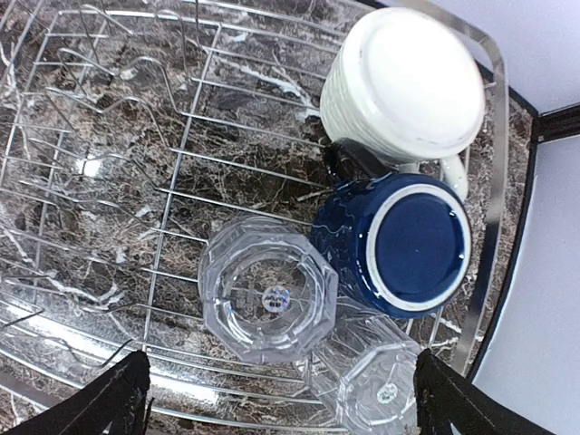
1. At what distance from the camera does the cream mug seen at (403, 86) appear in centimetres?
15.5
2. Out of the navy mug seen at (403, 240) and point (157, 251), which one is the farther away?
point (157, 251)
3. So how far away from us is point (176, 21) in this picture in centimetres?
24.3
4. Estimate how far point (501, 131) lies from the cream mug seen at (403, 86) in the physical scene. Report lengths in centimetres.
8.5
5. Is point (247, 275) nearer to the camera than point (106, 387), or the other way round?
point (106, 387)
6. For this image, is point (501, 131) less than 30 cm away from the camera? Reply YES or NO.
YES.
7. What's the range from the camera to point (200, 203) in centimetres?
24.8
